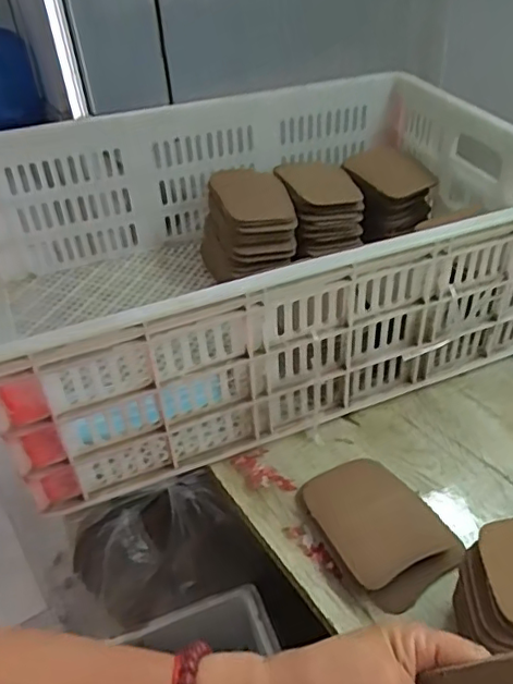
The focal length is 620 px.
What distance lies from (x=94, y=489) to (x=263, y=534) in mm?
157

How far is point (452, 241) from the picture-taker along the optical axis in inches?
21.18

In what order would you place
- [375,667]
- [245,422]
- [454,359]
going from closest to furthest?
[375,667] → [245,422] → [454,359]

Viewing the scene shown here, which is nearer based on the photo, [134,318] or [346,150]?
[134,318]

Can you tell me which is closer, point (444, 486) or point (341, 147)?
point (444, 486)

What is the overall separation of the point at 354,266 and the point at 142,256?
45.0 centimetres

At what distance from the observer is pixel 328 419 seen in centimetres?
61.0

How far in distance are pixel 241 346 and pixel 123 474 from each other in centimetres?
16.5

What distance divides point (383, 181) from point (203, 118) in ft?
0.84

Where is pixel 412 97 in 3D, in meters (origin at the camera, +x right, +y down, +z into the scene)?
(0.223, -0.349, 0.883)

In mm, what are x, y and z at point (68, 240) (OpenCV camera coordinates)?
(-251, -136, 853)

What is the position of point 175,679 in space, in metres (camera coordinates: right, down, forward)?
(-0.040, 0.167, 0.304)

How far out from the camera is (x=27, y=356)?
17.12 inches

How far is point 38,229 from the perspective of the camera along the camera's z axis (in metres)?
0.83

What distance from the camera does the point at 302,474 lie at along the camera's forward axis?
0.57 metres

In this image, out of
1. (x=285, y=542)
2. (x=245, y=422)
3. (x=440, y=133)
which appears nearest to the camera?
(x=285, y=542)

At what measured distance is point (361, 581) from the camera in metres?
0.46

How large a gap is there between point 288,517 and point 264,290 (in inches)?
7.85

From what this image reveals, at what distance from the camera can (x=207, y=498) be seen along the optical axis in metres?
0.90

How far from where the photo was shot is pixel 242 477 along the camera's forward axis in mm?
567

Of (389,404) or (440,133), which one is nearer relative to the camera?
(389,404)

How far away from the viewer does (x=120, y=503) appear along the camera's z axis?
93.7 centimetres

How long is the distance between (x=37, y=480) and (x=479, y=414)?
1.381 feet
